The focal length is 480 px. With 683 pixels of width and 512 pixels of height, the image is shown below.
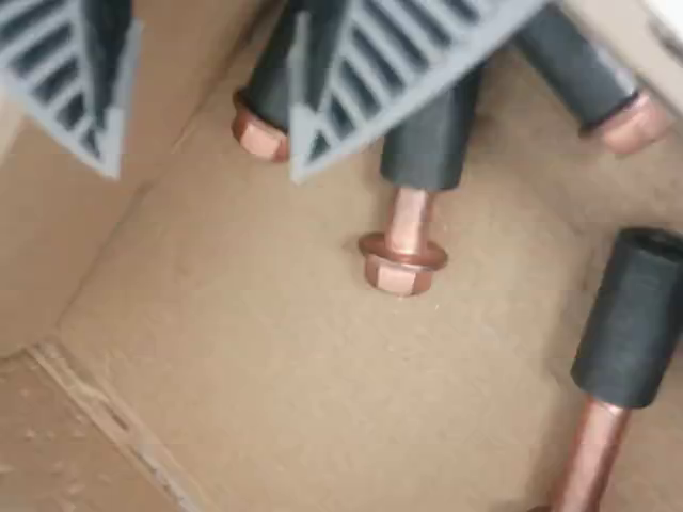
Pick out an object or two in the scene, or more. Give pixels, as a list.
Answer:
- cardboard box (247, 405)

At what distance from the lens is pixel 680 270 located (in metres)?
0.10
